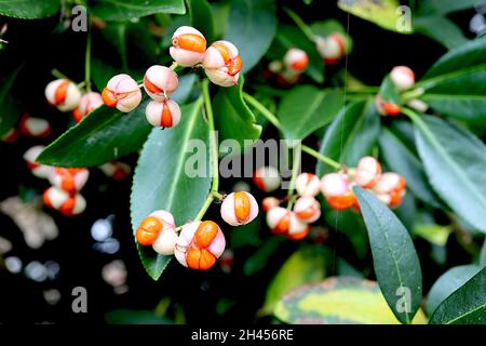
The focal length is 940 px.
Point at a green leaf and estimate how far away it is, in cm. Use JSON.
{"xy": [171, 178], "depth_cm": 21.9}
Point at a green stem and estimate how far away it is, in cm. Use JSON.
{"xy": [212, 152], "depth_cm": 21.6}
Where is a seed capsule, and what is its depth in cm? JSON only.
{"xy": [200, 244], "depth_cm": 19.4}
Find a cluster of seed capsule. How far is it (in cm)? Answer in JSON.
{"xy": [167, 78], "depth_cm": 19.4}
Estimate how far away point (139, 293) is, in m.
0.287
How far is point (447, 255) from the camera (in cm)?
30.5
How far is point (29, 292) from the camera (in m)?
0.286
